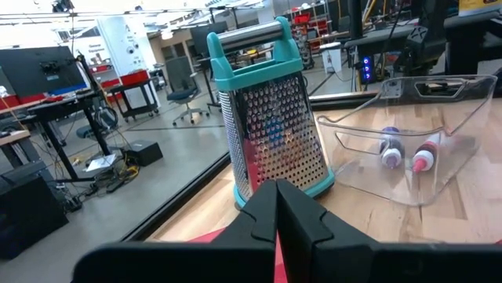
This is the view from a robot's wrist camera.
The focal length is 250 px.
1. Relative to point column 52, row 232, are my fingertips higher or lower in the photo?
higher
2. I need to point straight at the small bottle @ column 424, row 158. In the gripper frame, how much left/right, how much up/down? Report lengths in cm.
right: 23.7 centimetres / down: 8.8 centimetres
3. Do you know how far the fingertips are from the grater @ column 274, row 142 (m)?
0.225 metres
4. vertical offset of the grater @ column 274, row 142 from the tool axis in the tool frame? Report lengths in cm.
down: 5.7 centimetres
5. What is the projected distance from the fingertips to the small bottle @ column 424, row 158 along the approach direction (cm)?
23.9 centimetres
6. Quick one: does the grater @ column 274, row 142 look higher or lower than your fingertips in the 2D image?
higher
